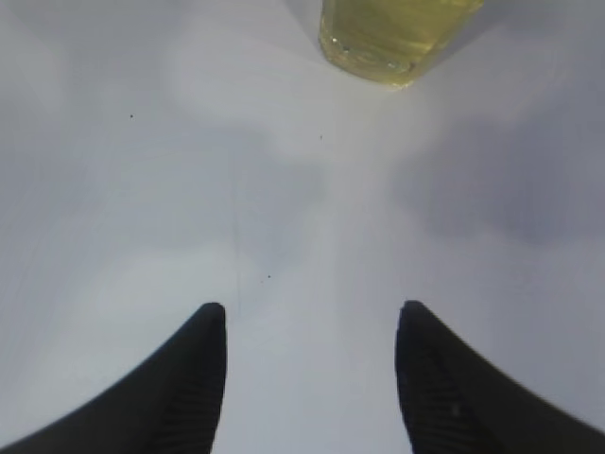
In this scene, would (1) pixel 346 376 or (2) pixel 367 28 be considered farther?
(1) pixel 346 376

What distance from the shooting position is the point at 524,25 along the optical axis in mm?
253

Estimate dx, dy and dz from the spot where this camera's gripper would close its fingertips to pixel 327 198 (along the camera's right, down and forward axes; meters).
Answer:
(0.011, -0.039, 0.134)

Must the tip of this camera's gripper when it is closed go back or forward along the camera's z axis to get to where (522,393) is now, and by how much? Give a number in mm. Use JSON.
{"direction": "back", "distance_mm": 42}

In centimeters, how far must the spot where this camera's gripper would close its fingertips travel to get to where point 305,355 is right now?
14.1

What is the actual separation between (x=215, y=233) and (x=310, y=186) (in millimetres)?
58

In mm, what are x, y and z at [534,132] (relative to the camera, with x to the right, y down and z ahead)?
(125, -43, 252)

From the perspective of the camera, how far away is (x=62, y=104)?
0.840ft

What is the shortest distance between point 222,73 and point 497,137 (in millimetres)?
153

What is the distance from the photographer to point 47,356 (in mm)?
255

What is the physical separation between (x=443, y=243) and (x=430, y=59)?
3.79 inches

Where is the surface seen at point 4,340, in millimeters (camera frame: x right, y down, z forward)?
(-163, 70, 256)

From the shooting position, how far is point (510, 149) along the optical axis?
0.253 m

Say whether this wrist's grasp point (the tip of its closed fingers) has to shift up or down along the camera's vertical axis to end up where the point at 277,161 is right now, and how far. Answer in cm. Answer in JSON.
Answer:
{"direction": "up", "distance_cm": 6.0}

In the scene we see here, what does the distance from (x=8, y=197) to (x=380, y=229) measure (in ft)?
0.669

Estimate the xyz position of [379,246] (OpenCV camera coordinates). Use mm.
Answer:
(42, 19, 253)

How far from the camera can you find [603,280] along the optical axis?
252mm

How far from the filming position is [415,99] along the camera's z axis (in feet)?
0.832

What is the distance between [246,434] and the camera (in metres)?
0.253

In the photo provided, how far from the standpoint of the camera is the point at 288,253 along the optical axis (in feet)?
0.834

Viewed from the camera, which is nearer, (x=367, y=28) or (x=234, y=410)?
(x=367, y=28)

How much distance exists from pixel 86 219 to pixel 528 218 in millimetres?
240

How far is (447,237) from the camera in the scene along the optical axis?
25.3cm

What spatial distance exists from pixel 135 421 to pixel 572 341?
0.827 feet
